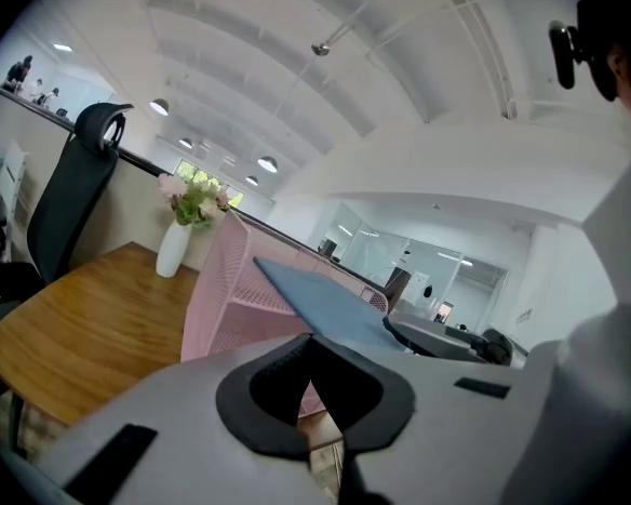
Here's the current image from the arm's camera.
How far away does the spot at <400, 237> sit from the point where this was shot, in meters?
around 3.722 meters
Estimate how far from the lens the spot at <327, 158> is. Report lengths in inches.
around 152.3 inches
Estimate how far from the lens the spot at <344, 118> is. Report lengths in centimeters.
around 276.5 centimeters
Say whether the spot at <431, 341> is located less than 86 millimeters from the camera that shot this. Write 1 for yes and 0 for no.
0
